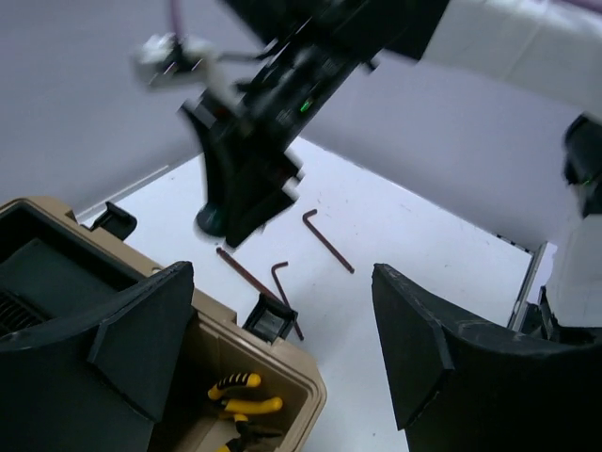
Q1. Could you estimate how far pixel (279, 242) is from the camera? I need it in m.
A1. Looks like 0.688 meters.

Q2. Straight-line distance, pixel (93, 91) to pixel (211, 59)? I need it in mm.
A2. 458 millimeters or so.

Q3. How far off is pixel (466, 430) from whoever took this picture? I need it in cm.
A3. Somewhere near 7.0 centimeters.

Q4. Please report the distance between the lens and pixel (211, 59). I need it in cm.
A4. Pixel (211, 59) sits about 25.7 centimeters away.

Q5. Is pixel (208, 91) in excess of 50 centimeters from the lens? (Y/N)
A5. N

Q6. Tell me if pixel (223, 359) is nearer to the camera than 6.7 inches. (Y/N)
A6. N

